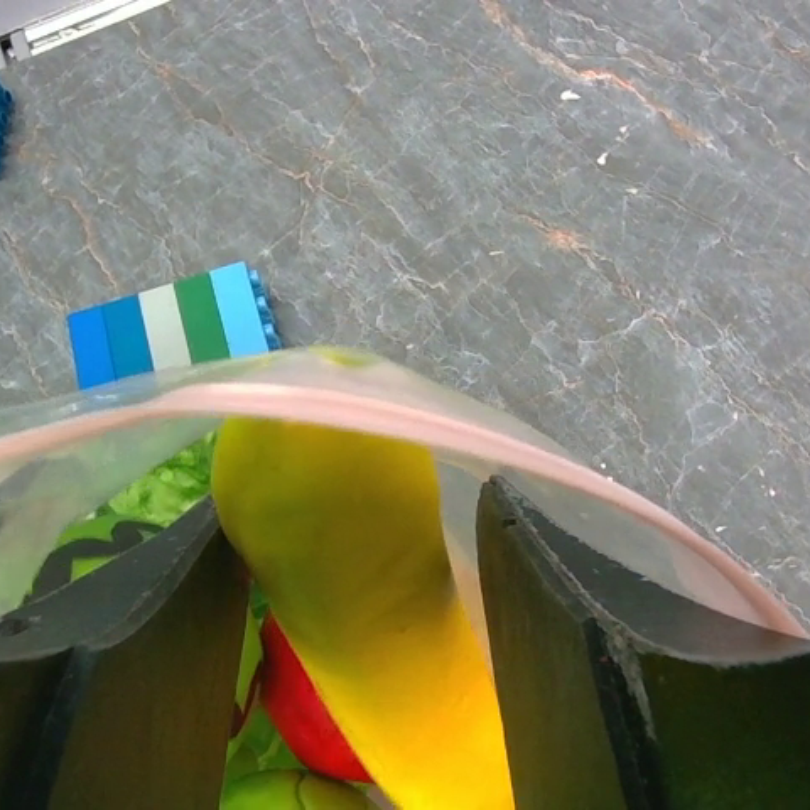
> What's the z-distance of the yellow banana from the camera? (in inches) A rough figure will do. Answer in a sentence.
That's 5 inches.
